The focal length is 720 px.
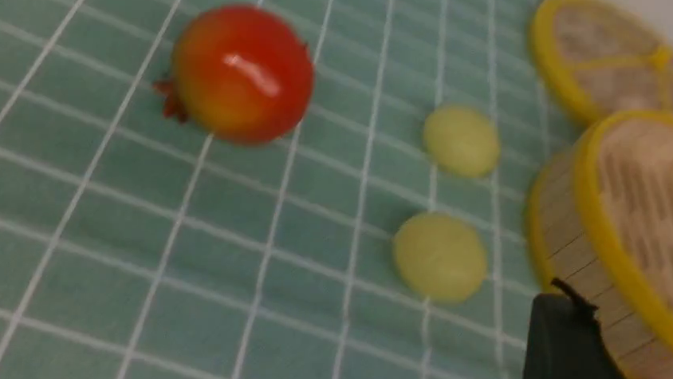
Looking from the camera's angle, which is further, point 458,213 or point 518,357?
point 458,213

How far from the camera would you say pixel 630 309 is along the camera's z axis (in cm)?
40.6

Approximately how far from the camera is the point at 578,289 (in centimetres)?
43.6

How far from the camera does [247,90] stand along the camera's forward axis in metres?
0.37

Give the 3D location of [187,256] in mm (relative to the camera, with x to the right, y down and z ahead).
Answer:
(-74, 33, 363)

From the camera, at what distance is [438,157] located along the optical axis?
1.564 feet

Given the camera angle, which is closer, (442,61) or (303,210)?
(303,210)

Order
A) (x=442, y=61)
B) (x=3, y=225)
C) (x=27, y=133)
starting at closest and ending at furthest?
(x=3, y=225), (x=27, y=133), (x=442, y=61)

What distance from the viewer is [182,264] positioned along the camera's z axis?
0.36m

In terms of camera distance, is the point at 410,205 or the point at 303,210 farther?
the point at 410,205

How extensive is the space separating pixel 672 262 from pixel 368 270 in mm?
227

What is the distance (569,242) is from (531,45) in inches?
9.63

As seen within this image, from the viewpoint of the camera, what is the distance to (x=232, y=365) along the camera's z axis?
0.34m

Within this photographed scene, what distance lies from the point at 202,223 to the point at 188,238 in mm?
13

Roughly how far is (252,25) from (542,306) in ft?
0.98

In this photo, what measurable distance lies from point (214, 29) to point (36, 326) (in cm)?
16.6

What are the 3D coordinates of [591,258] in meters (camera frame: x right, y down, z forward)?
(0.152, 0.041, 0.425)

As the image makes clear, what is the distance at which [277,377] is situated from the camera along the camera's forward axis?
1.135ft

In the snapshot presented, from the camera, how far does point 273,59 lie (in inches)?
14.73

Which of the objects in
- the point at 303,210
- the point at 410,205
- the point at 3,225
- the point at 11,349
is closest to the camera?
the point at 11,349

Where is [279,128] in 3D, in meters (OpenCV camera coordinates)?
(-0.031, -0.033, 0.392)

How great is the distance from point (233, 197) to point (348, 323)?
0.303 feet

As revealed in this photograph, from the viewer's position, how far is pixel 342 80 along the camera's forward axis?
49.4 centimetres
